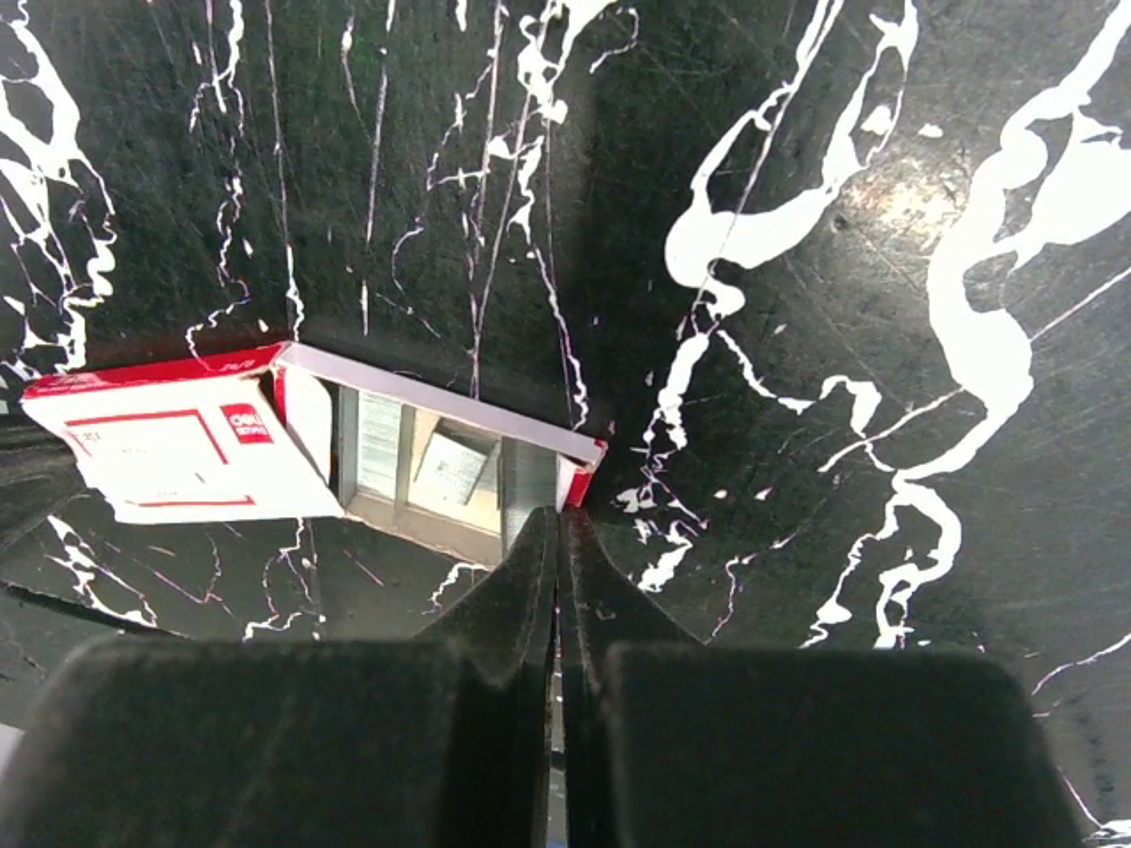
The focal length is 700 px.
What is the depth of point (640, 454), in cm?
14.0
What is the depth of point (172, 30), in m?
0.108
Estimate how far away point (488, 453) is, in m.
0.143
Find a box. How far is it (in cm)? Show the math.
Pixel: (276, 431)
Opposite edges: (25, 411), (590, 476)
Size in pixels = √((590 - 25)² + (476 - 411)²) = 569 px
Actual size ≈ 12.6 cm
Depth = focal length · actual size / size in pixels = 700 · 12.6 / 569 = 15.5 cm
